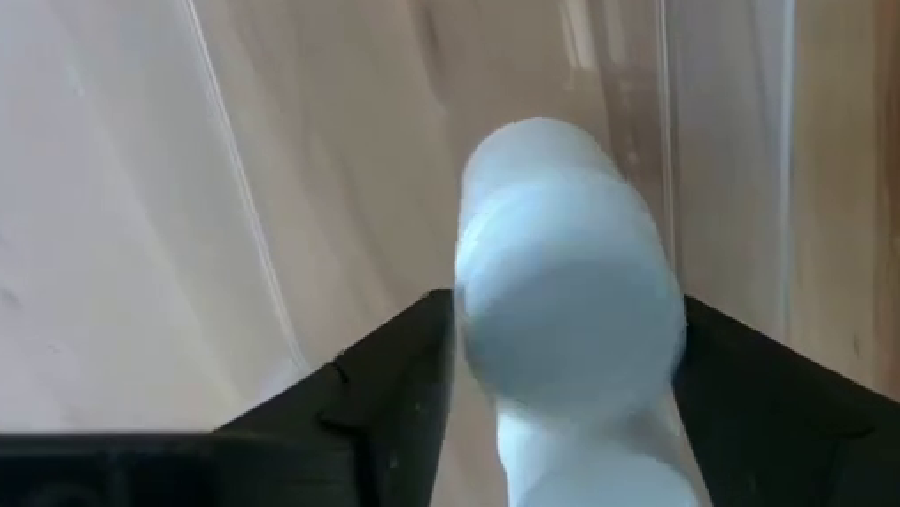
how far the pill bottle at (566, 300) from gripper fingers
0.9 inches.
